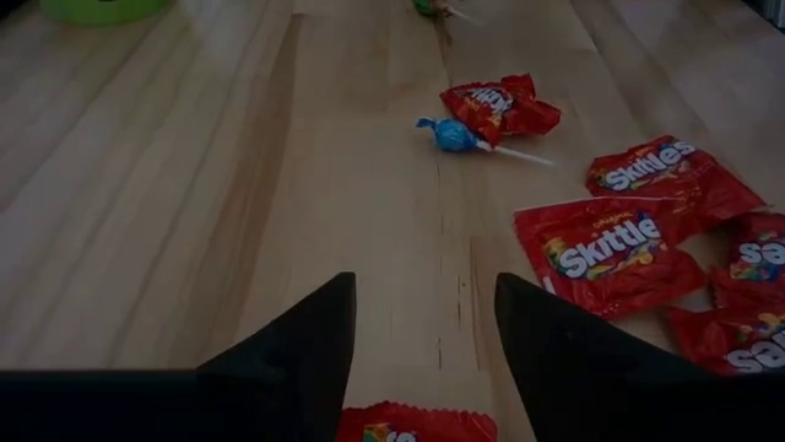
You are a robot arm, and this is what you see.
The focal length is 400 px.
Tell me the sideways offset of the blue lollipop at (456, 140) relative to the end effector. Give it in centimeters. Right: 2.8 centimeters.
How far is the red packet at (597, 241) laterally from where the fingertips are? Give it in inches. Right: 3.6 inches.
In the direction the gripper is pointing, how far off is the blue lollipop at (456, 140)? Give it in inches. 6.2 inches.
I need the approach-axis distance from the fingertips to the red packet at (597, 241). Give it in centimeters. 8.6 centimeters.
